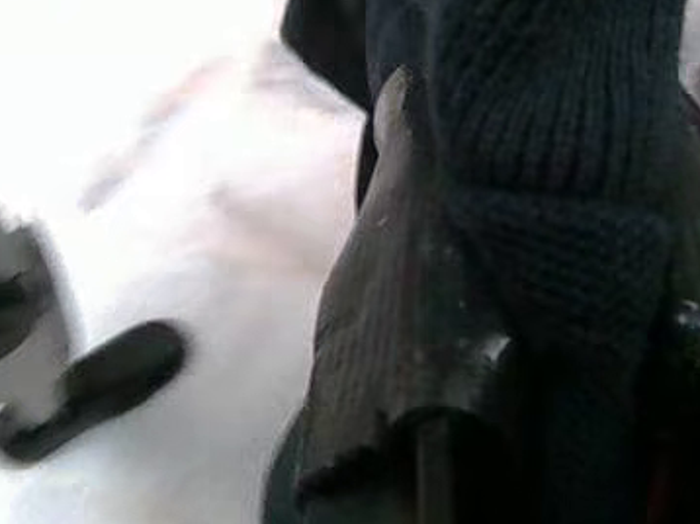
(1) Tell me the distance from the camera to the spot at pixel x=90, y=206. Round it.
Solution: 35 inches
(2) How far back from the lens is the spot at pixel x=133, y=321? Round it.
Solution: 33 inches
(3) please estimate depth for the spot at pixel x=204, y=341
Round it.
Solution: 33 inches
